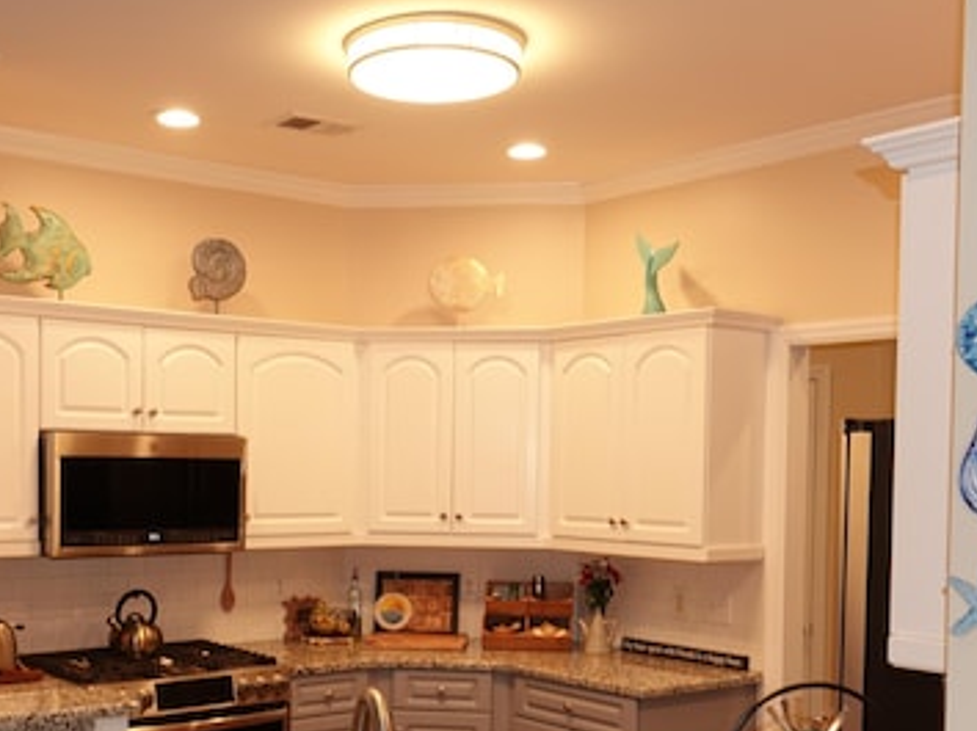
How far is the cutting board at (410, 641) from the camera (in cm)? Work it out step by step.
Opposite edges: (365, 641), (467, 643)
True size ≈ 40.6 cm
Size in pixels = √((467 − 365)² + (643 − 641)²) = 102 px
Focal length ≈ 1320 px
Distance = focal length × true size ÷ size in pixels = 1320 × 40.6 ÷ 102 = 525.4 cm
